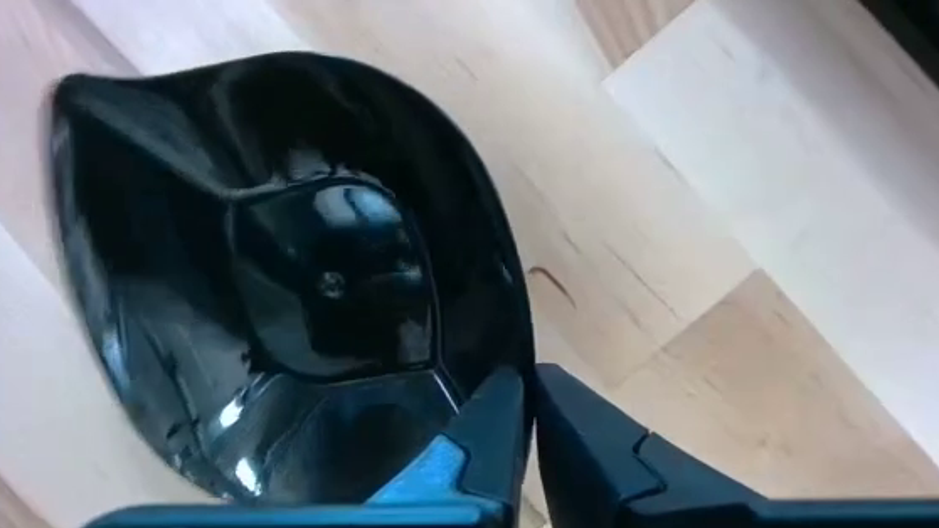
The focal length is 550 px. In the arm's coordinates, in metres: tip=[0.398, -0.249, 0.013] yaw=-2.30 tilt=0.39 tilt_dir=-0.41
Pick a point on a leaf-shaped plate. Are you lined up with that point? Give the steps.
Leaf-shaped plate: pixel (288, 288)
Where the gripper would land: (542, 380)
Error right in the picture ~ -0.056 m
Error up in the picture ~ 0.021 m
Picture right, in the arm's axes = (cos(yaw), sin(yaw)) = (cos(-2.30), sin(-2.30)) = (-0.666, -0.746)
Picture up, in the arm's axes = (-sin(yaw), cos(yaw)) = (0.746, -0.666)
Move = error right * picture right + error up * picture up = -0.056 * (-0.666, -0.746) + 0.021 * (0.746, -0.666) = (0.053, 0.028) m
New position = tip + move = (0.398, -0.249) + (0.053, 0.028) = (0.451, -0.221) m
Distance to move = sqrt(0.053**2 + 0.028**2) = 0.060 m
Lined up (within 0.02 m)? 0.060 >= 0.02, so no
